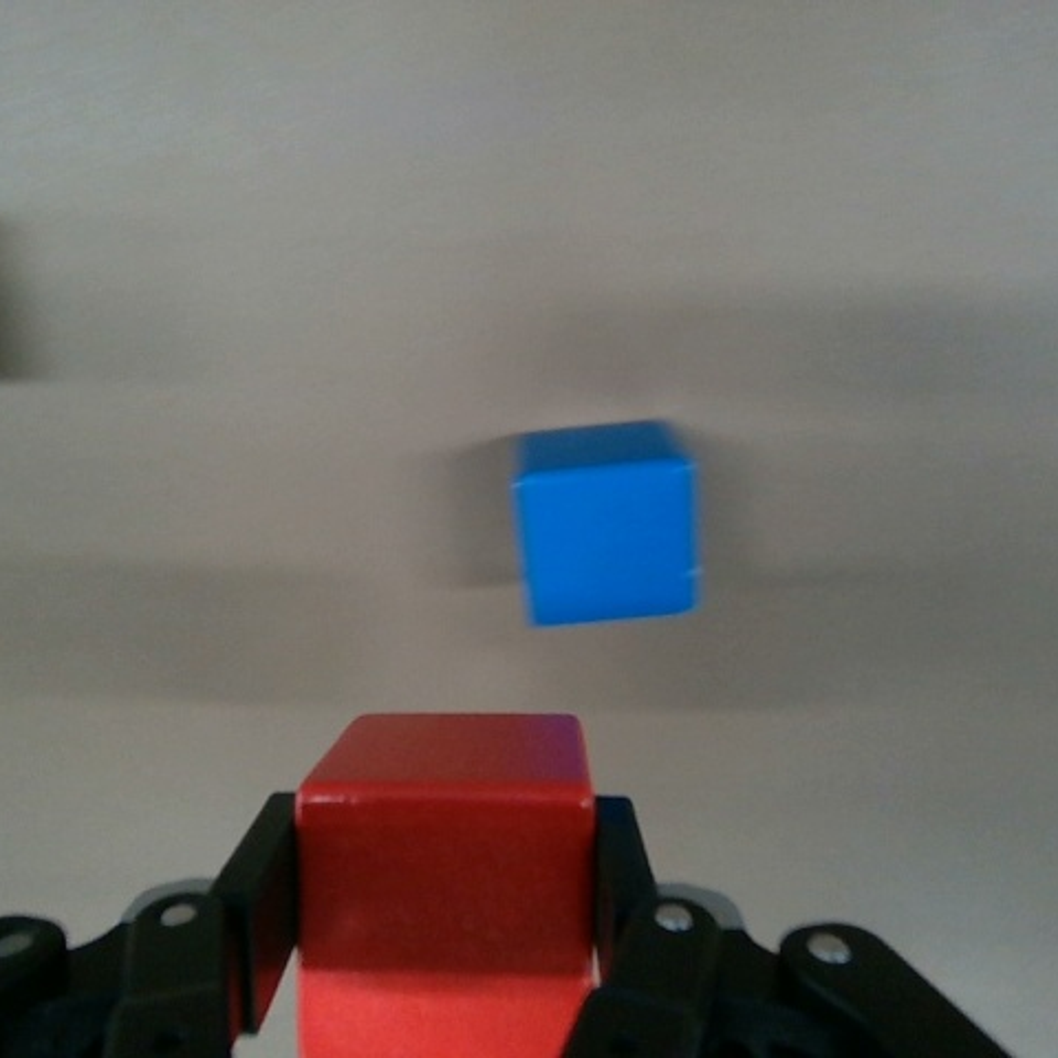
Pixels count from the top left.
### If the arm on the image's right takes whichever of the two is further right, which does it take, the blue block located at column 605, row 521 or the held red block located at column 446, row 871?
the blue block

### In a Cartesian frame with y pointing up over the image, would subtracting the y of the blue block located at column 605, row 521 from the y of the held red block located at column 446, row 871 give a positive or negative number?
negative

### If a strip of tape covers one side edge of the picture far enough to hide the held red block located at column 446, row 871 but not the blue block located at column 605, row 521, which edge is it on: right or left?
left

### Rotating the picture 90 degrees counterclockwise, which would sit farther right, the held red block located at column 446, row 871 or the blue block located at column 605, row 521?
the held red block

